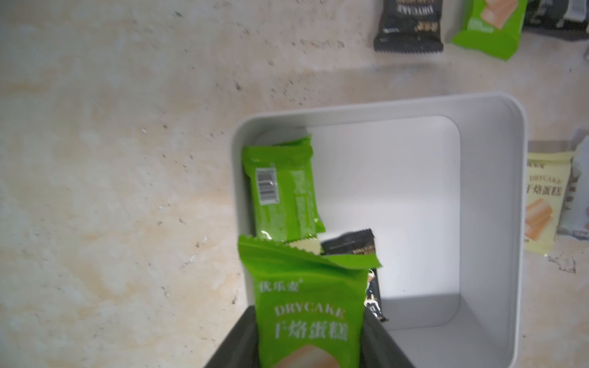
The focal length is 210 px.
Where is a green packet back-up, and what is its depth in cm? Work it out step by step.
Position in the image: (279, 171)
Edges: (251, 196), (313, 185)
Apparent size = sqrt((313 - 251)^2 + (196 - 185)^2) = 63 px
True size: about 4.6 cm
Distance = focal length * true size / apparent size = 210 * 4.6 / 63 = 15.3 cm
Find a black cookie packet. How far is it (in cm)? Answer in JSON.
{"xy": [543, 12], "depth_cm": 15.4}
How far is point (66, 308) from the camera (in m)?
0.19
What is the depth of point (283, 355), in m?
0.07
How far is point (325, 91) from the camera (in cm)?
17.2
